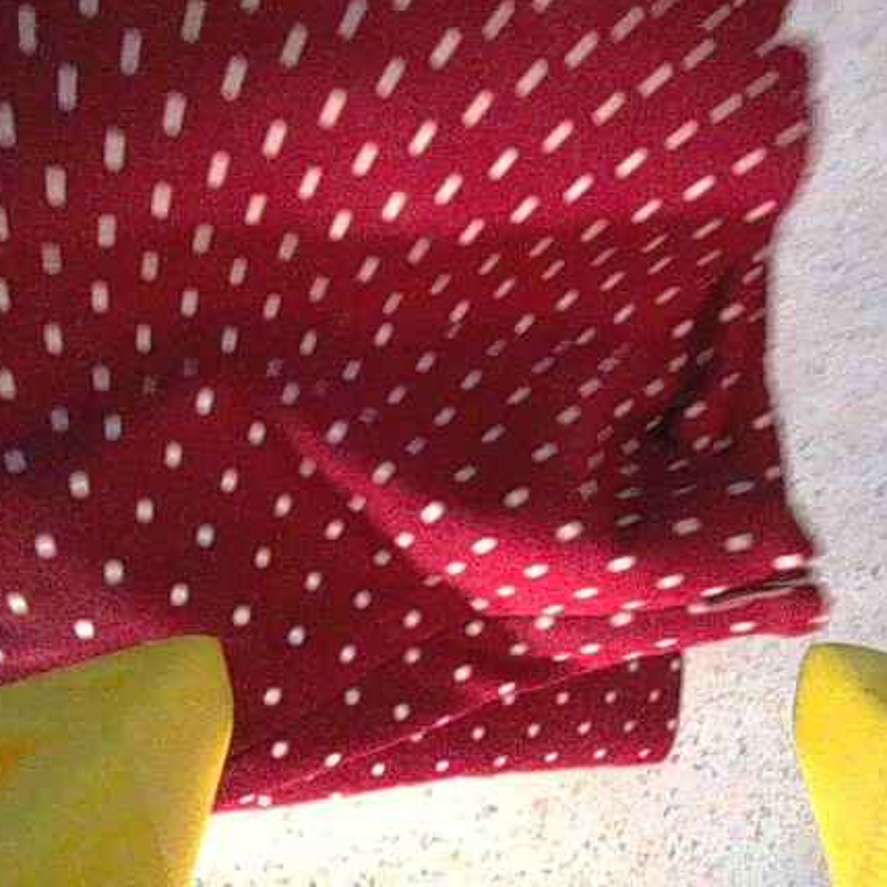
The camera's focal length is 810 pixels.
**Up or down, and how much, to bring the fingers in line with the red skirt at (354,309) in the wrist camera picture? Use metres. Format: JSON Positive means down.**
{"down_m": -0.007}

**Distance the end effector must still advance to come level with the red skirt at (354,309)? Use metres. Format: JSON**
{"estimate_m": 0.101}

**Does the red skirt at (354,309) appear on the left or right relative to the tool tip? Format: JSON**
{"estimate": "left"}

